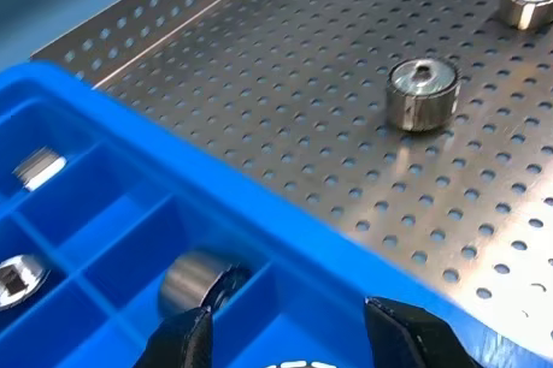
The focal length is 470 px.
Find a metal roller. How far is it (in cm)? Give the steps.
Pixel: (423, 84)
Opposite edges: (387, 95), (457, 95)
Span in pixels = 457 - 387 = 70 px
True span ≈ 3.8 cm
Depth = focal length × true span / span in pixels = 470 × 3.8 / 70 = 25.5 cm
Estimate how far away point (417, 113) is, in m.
0.261
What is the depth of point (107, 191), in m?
0.256
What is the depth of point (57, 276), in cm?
21.2
